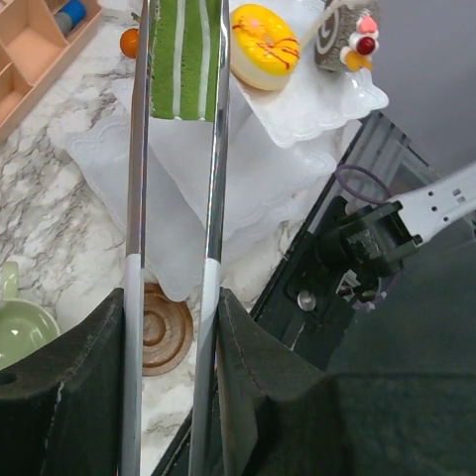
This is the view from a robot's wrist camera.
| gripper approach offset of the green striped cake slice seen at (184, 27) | 6cm |
